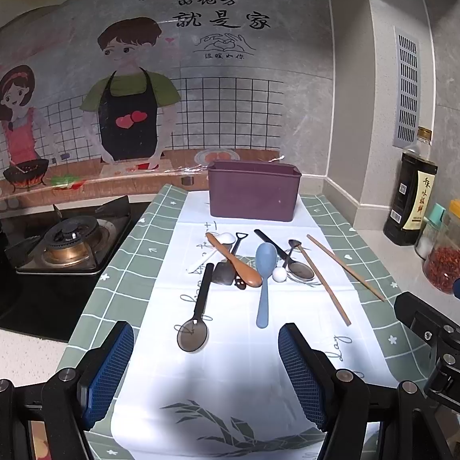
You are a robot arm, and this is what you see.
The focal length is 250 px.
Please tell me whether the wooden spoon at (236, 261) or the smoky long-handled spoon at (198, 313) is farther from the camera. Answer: the wooden spoon
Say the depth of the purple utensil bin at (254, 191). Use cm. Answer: 47.4 centimeters
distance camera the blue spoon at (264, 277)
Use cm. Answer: 35.7 centimeters
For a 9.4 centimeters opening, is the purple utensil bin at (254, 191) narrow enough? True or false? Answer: false
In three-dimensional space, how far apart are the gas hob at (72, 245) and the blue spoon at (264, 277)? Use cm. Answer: 32.9 centimeters
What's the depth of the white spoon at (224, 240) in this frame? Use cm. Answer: 43.8 centimeters
